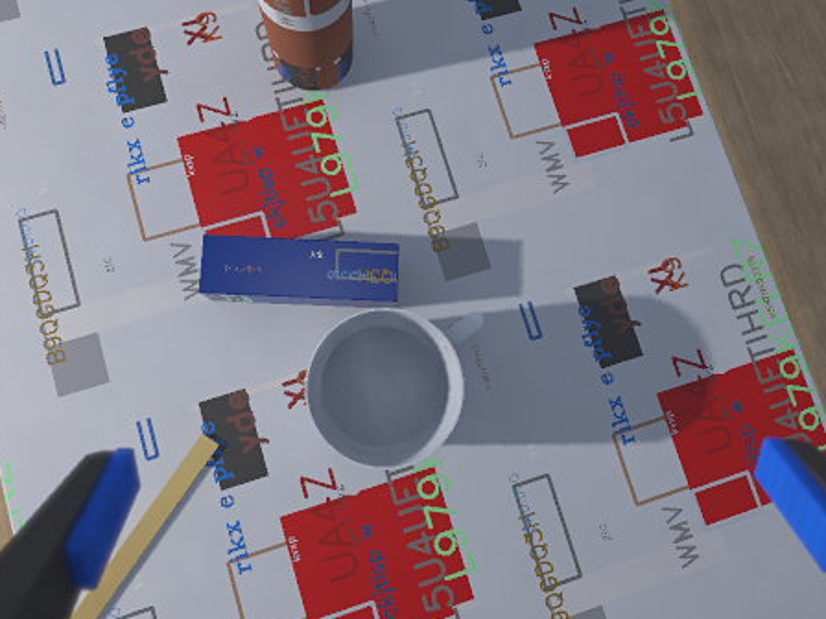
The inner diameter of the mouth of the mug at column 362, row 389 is 8 centimeters.
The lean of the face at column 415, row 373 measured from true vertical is 90°.
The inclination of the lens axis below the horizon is 83°.
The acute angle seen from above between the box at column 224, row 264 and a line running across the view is 2°.
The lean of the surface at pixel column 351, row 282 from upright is 90°.
